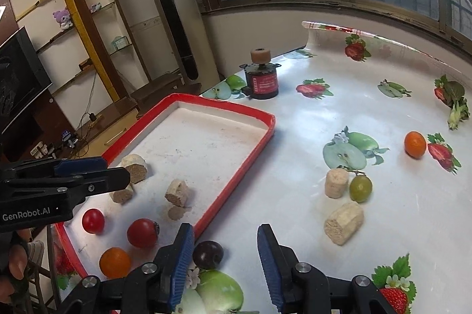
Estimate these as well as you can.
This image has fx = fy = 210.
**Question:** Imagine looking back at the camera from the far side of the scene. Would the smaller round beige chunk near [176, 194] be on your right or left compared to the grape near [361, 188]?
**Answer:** right

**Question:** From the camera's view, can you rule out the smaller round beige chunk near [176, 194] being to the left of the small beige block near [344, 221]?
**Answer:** no

